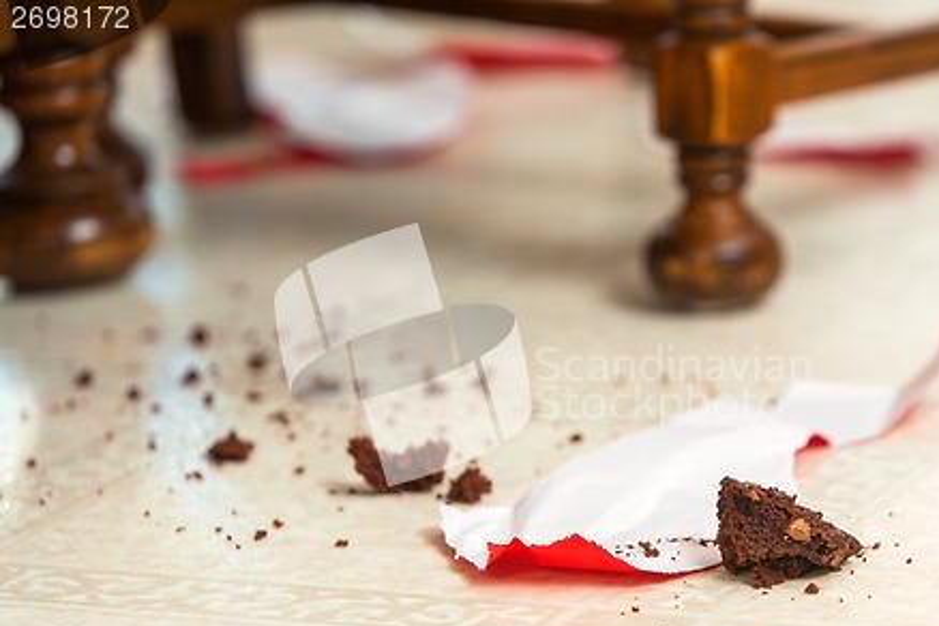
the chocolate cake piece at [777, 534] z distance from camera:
32.3 in
